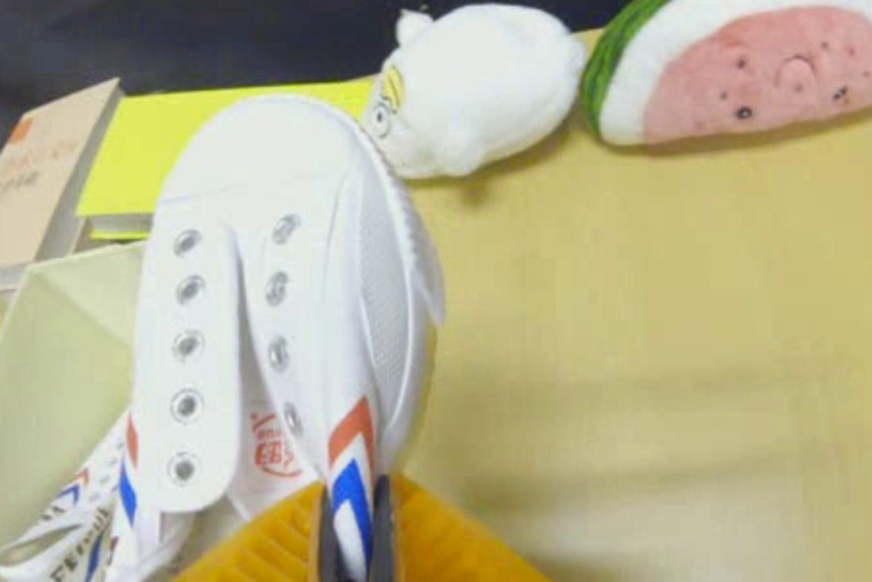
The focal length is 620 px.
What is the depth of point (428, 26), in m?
0.490
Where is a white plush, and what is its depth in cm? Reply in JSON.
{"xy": [472, 93], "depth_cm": 45.2}
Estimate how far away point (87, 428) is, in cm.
41.1
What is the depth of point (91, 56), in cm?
75.1
